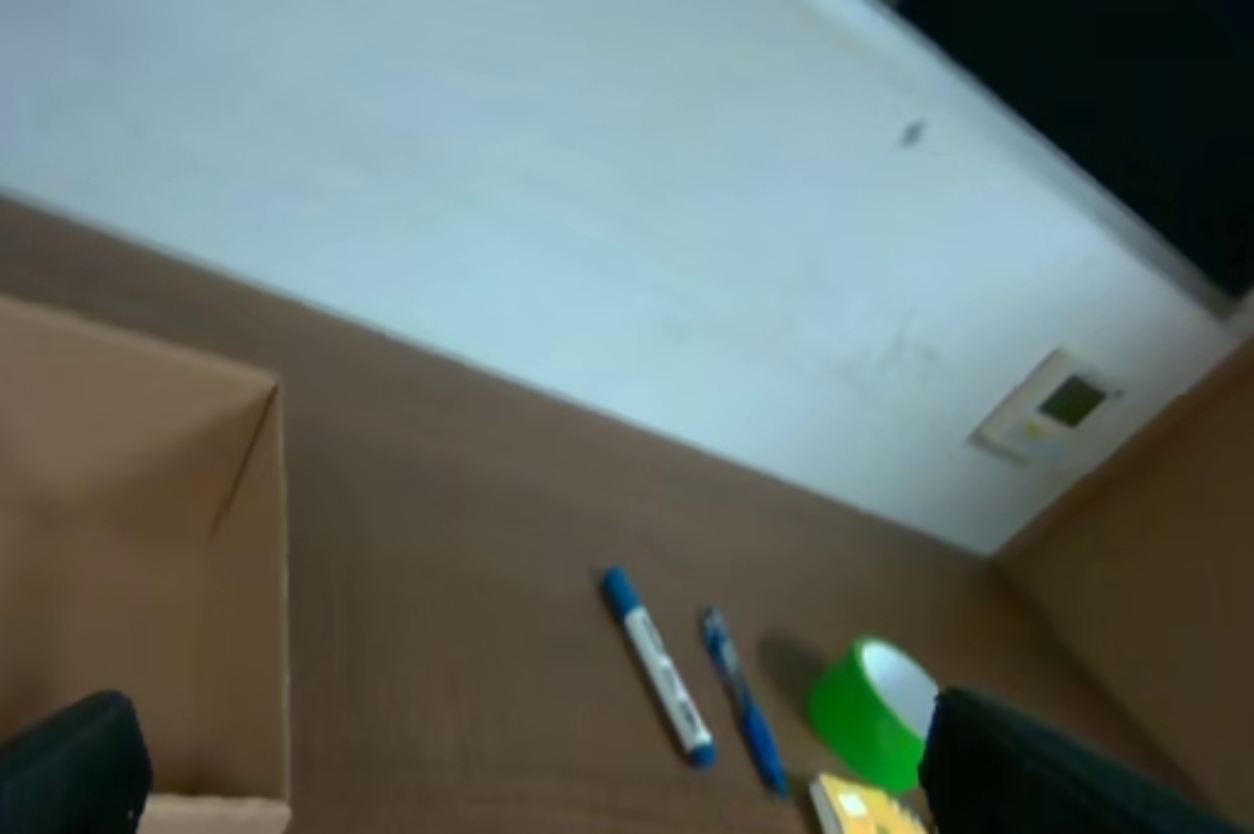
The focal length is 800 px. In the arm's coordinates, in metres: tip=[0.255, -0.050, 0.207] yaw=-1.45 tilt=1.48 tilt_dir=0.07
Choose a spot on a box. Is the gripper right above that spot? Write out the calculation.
Box: pixel (28, 568)
Going straight down, the gripper lands: below the image
Error right in the image ≈ -0.114 m
Error up in the image ≈ 0.183 m
Image right, in the arm's axes = (cos(yaw), sin(yaw)) = (cos(-1.45), sin(-1.45)) = (0.121, -0.993)
Image up, in the arm's axes = (-sin(yaw), cos(yaw)) = (0.993, 0.121)
Move = error right × image right + error up × image up = -0.114 × (0.121, -0.993) + 0.183 × (0.993, 0.121) = (0.168, 0.135) m
New position = tip + move = (0.255, -0.050) + (0.168, 0.135) = (0.423, 0.085) m
Distance to move = √(0.168² + 0.135²) = 0.216 m
Lined up (within 0.02 m)? 0.216 ≥ 0.02, so no
